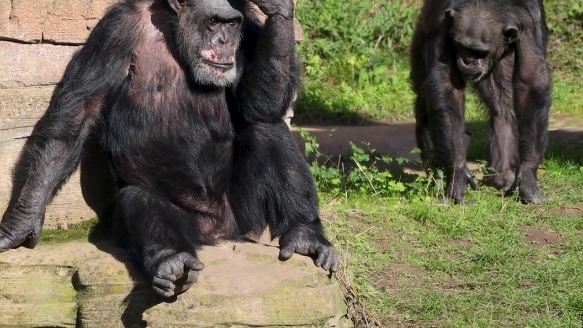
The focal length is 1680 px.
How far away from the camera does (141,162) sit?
32.9ft

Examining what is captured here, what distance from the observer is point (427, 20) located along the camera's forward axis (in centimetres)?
1688

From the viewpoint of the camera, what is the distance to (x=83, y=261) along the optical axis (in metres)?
9.42

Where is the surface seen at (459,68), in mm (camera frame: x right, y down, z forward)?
(1580, -903, 15855)

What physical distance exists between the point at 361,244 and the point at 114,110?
3375 mm

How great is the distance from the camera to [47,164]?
9674mm

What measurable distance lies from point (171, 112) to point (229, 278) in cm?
155

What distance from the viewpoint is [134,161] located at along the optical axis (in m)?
10.0

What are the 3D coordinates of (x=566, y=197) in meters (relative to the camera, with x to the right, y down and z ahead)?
(2.60, 0.32, 15.89)

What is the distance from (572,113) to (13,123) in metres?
13.7

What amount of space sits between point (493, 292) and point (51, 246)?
3.32 metres

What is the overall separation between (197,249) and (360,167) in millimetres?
5460

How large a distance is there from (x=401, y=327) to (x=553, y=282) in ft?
5.33

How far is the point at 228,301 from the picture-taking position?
874 centimetres

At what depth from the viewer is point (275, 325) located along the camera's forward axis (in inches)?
345

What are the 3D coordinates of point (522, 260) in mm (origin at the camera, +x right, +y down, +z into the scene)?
(1731, 726, 12618)

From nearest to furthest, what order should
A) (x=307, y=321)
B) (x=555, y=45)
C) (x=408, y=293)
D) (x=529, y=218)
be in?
(x=307, y=321), (x=408, y=293), (x=529, y=218), (x=555, y=45)

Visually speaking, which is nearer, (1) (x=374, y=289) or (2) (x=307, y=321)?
(2) (x=307, y=321)

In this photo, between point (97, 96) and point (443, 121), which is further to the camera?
point (443, 121)

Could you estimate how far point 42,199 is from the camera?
9.72 m

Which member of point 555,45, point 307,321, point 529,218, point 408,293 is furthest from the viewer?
point 555,45

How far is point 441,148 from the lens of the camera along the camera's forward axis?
15788 millimetres

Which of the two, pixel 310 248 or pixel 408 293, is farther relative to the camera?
pixel 408 293
